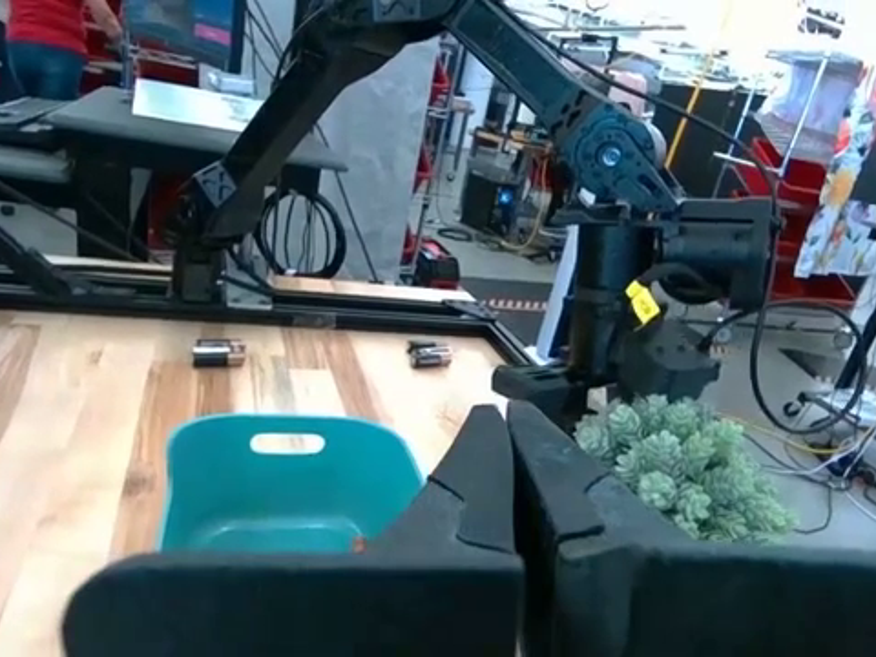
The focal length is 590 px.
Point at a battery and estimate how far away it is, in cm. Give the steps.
Position in the image: (219, 353)
Opposite edges: (192, 353), (245, 353)
Span in the image = 245 - 192 = 53 px
Real span: about 5.0 cm
Distance = focal length * real span / span in the image = 590 * 5.0 / 53 = 55.7 cm
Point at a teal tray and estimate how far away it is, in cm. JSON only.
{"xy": [256, 500], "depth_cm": 39.4}
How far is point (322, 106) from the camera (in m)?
0.548
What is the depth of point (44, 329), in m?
0.587
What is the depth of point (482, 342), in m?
0.791
